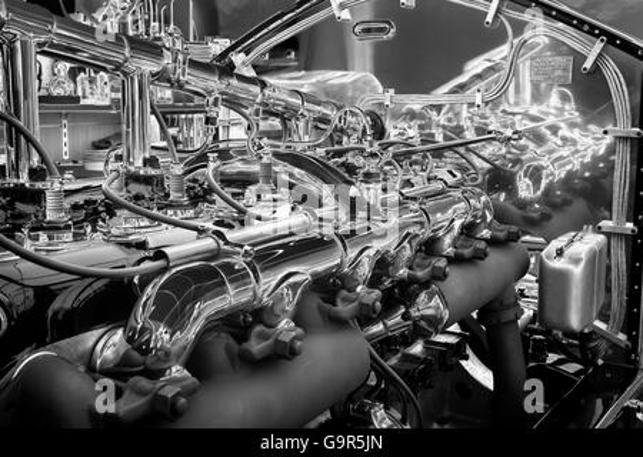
A grasp on the polished chrome pipe at (136, 117) requires a jaw opening of about 3cm.
To fit around the small metal tank, the fingers should spread 11cm.
The longest visible dimension of the small metal tank is 16cm.
Of the electrical cable at (146, 212) and the metal clamp at (617, 229), the more remote from the camera is the metal clamp.
